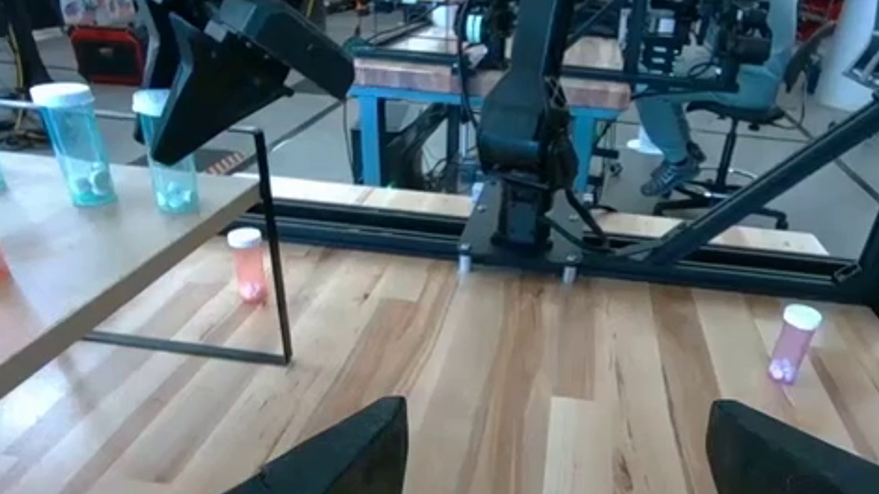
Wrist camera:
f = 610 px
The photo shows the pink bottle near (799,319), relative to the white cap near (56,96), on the right.
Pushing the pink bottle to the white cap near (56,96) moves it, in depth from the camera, closer
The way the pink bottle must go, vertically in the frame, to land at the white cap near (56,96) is up.
